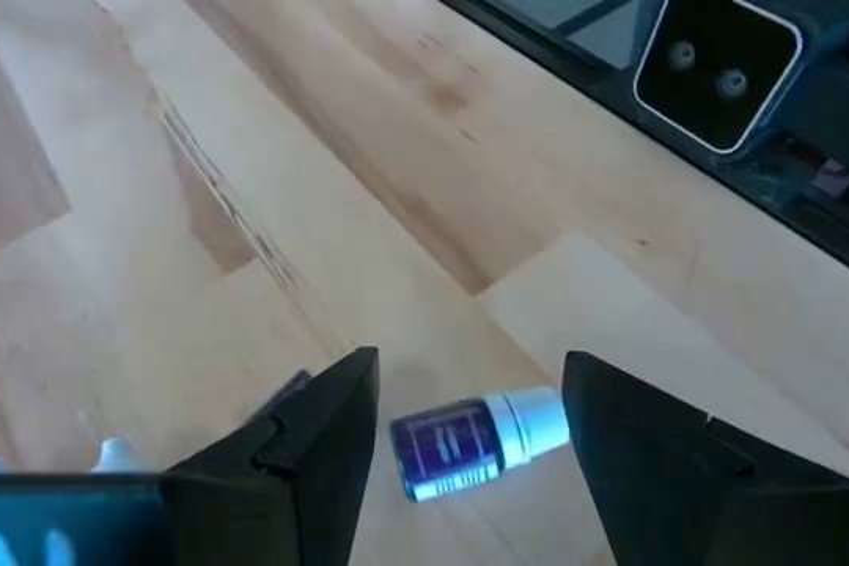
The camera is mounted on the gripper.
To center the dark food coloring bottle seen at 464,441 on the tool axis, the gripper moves 0.002 metres to the left and 0.028 metres down.
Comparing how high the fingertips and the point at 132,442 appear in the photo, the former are higher.
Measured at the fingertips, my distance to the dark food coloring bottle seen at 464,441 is 0.031 metres.
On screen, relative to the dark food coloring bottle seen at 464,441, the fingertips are higher.
